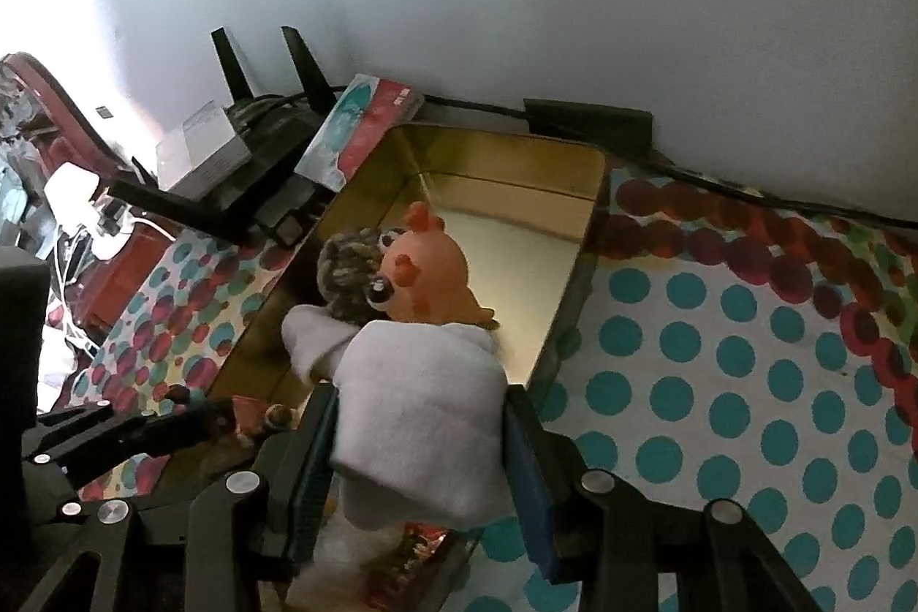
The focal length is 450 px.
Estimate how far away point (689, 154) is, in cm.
27.4
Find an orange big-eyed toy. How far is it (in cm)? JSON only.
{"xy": [419, 284], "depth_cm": 19.8}
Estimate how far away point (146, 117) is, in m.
0.698
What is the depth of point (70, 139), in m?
0.893
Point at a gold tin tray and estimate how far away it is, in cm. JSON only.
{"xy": [517, 199], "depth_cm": 29.4}
